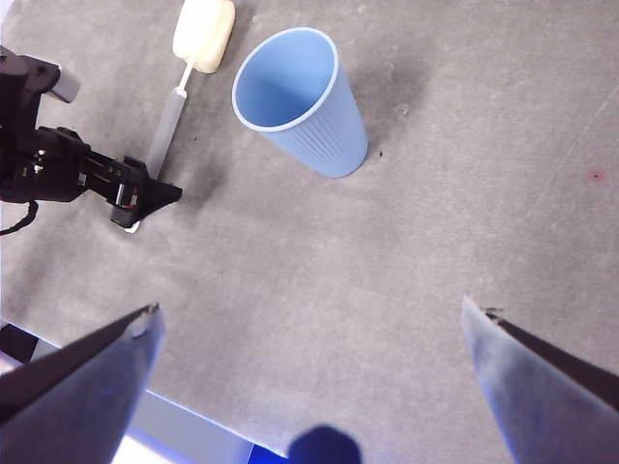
the brush at pixel x=166, y=126 ahead of fingertips along the gripper's axis - 38.6 cm
alignment offset from the gripper's centerline to the brush at pixel x=166, y=126 - left: 16.8 cm, up: 0.4 cm
